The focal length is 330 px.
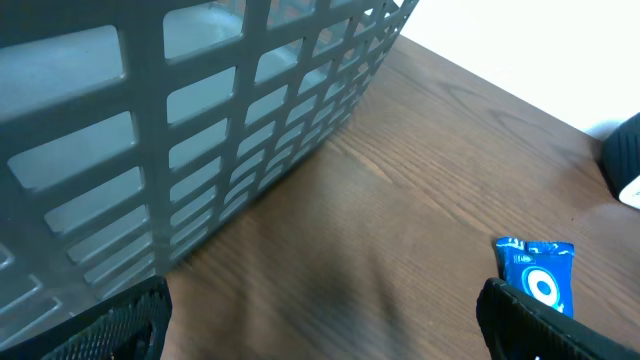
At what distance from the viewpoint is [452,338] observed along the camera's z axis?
0.808 feet

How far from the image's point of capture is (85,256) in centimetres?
11.2

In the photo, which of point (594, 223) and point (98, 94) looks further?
point (594, 223)

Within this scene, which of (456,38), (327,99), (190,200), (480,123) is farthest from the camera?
(456,38)

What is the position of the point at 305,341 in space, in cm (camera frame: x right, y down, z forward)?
(-1.1, 10.7, 21.6)

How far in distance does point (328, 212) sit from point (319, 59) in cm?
15.9

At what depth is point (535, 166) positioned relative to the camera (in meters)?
0.427

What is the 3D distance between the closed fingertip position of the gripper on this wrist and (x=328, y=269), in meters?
0.161

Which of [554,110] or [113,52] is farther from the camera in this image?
[554,110]

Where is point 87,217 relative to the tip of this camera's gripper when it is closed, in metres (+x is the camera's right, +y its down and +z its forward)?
(-0.070, -0.023, 0.002)

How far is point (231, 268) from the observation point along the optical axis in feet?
0.757

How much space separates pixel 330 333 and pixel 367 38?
19.2 centimetres

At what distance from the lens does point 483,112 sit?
47.6cm

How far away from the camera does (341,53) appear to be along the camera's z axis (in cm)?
16.8

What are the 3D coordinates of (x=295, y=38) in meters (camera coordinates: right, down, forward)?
(-0.010, -0.053, 0.120)

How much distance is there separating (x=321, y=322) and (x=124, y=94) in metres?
0.198

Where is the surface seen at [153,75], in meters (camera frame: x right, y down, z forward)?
(-0.041, -0.026, 0.078)

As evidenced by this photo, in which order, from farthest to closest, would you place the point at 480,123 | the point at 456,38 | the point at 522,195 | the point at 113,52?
the point at 456,38 → the point at 480,123 → the point at 522,195 → the point at 113,52

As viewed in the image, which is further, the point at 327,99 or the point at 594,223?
the point at 594,223

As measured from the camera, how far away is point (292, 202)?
28.1 centimetres

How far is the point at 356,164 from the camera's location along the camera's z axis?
13.04 inches

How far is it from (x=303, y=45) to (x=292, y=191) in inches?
6.77

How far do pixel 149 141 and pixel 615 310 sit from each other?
42.1 cm

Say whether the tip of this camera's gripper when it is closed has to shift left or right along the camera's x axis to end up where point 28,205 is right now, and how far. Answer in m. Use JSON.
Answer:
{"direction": "left", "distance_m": 0.067}

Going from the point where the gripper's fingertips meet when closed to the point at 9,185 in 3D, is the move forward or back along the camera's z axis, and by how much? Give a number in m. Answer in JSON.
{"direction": "back", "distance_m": 0.028}

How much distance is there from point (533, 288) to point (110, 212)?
0.302 m

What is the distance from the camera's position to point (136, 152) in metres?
0.092
